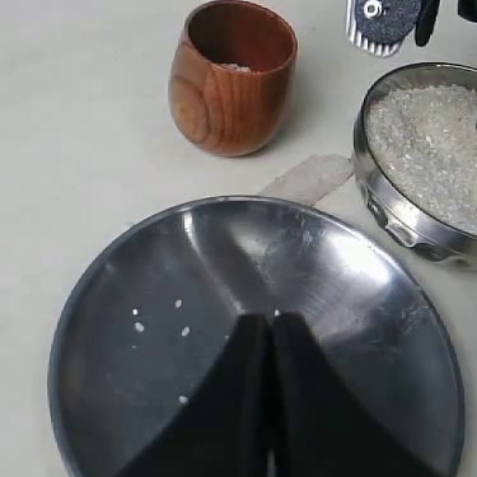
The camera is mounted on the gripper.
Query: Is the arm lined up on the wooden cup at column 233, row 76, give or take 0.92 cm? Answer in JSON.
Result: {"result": false}
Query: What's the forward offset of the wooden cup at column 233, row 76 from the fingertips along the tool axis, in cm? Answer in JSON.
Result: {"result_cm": 23.8}
